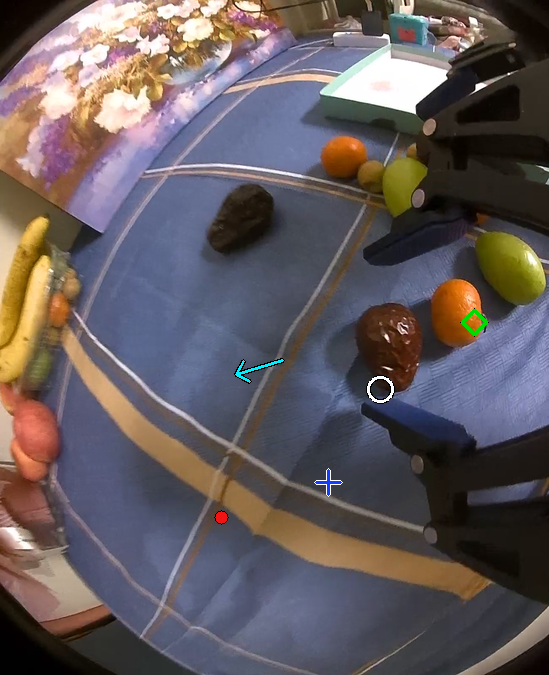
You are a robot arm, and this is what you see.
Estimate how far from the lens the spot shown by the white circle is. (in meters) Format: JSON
{"value_m": 0.133}

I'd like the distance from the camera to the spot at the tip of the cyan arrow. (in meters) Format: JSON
{"value_m": 0.153}

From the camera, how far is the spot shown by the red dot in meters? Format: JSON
{"value_m": 0.134}

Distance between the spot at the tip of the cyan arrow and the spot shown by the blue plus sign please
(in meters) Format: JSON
{"value_m": 0.084}

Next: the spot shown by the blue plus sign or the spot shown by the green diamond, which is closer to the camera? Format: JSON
{"value": "spot shown by the green diamond"}

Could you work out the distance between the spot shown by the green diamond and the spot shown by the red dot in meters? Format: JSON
{"value_m": 0.188}

